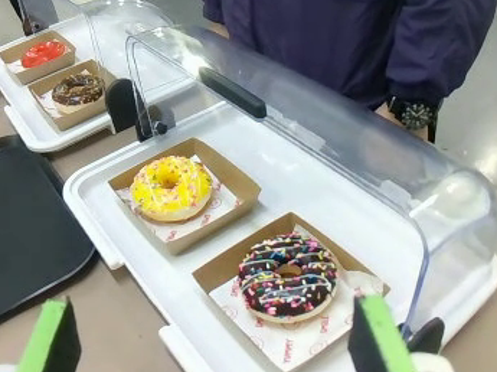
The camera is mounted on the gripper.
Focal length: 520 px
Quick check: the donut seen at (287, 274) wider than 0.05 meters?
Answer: Yes.
